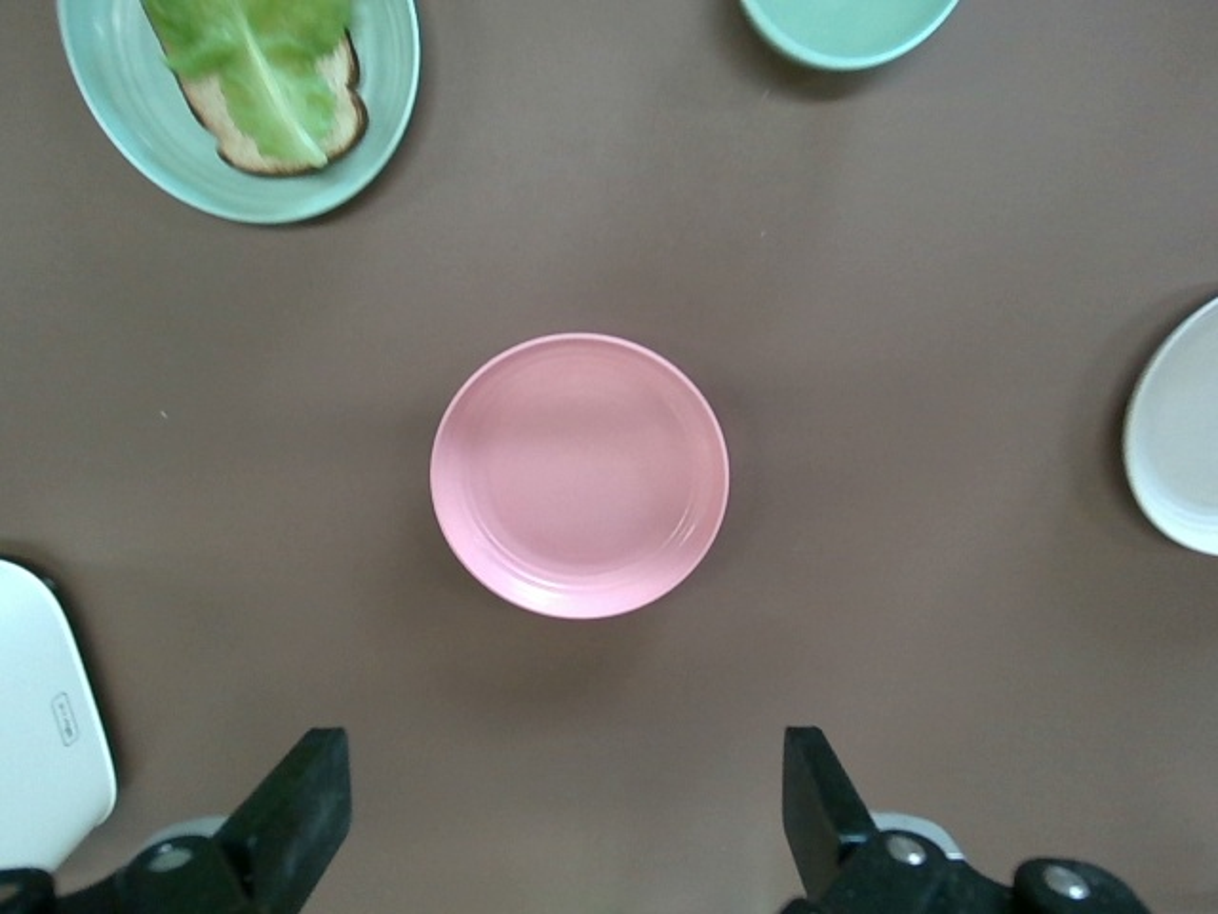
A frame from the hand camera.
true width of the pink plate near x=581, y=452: 7.8 inches
